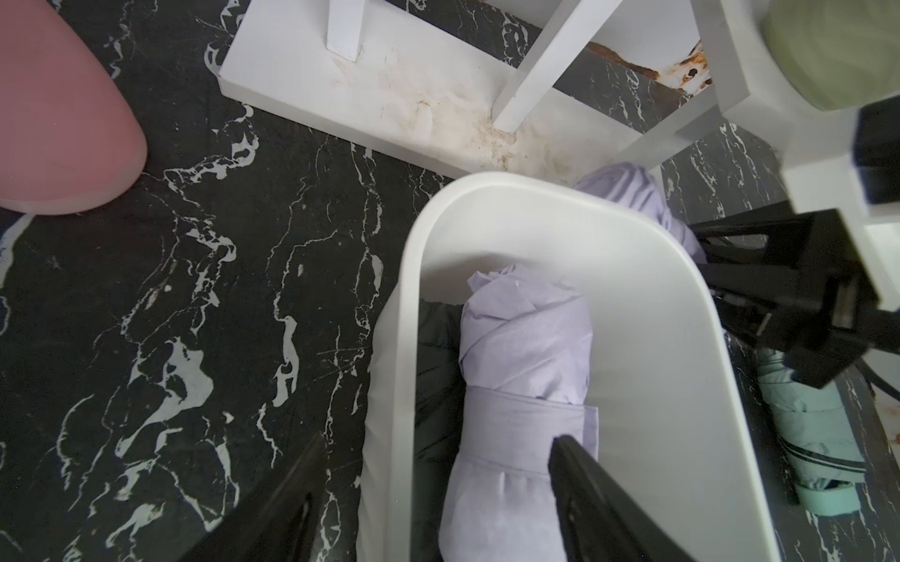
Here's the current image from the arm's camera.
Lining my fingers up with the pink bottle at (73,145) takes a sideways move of 18 centimeters to the left.
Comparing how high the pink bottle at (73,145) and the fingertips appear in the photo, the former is higher.
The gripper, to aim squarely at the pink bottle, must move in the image up.
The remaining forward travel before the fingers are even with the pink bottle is 10 centimeters.
